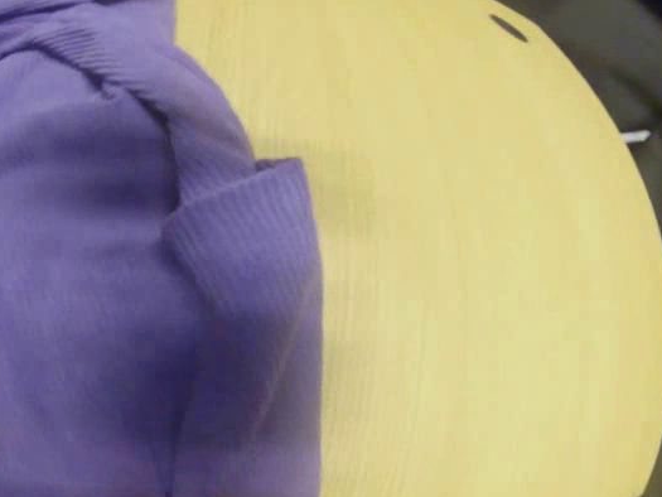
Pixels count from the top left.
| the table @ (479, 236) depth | 21 cm |
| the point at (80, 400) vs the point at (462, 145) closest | the point at (80, 400) |
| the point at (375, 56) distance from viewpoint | 24 cm |
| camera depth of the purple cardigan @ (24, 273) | 10 cm |
